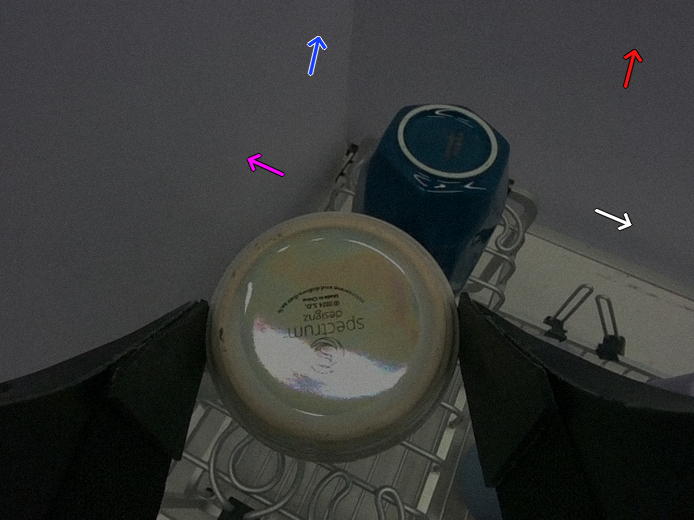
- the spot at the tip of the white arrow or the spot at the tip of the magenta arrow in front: the spot at the tip of the magenta arrow
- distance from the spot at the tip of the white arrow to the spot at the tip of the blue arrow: 467 mm
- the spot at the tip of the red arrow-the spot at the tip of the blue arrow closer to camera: the spot at the tip of the red arrow
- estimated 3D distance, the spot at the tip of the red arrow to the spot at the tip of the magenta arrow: 400 mm
